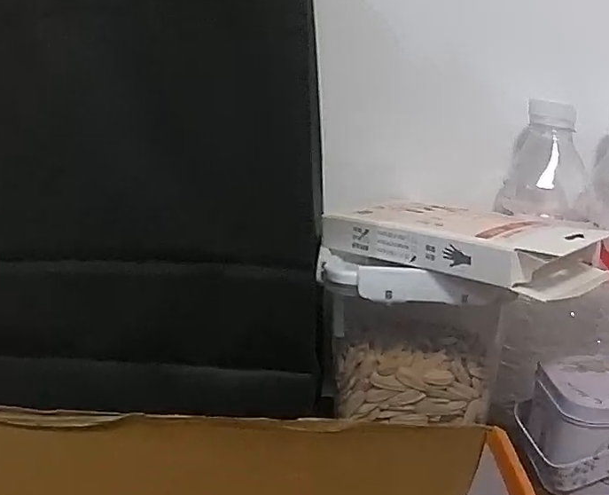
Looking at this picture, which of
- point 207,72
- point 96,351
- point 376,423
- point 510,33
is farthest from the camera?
point 510,33

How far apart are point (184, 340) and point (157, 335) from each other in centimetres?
1.7

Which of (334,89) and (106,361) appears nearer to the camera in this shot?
(106,361)

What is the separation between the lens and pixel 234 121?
349mm

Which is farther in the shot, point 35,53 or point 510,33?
point 510,33

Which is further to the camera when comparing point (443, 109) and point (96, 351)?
point (443, 109)

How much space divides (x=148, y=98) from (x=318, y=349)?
0.562ft

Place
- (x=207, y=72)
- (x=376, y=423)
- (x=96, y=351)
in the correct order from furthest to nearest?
1. (x=96, y=351)
2. (x=207, y=72)
3. (x=376, y=423)

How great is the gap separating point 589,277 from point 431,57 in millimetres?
191

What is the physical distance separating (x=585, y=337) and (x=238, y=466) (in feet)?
0.852

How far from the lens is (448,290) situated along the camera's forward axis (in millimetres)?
357

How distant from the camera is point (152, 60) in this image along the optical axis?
348mm

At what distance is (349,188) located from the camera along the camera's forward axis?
46.8 cm

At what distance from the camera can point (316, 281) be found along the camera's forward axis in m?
0.362

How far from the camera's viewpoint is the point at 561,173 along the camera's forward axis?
1.405 feet

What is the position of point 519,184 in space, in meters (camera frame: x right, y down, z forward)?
(0.148, -0.048, 0.437)

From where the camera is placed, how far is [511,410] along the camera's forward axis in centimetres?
42.7

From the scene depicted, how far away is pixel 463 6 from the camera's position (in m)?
0.434

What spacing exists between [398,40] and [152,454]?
31.6 centimetres

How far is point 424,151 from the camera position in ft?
1.506

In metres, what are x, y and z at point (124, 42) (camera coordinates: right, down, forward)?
(-0.095, -0.118, 0.348)

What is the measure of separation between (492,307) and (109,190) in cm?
22.7

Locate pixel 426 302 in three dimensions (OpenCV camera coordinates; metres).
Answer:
(0.070, 0.030, 0.372)
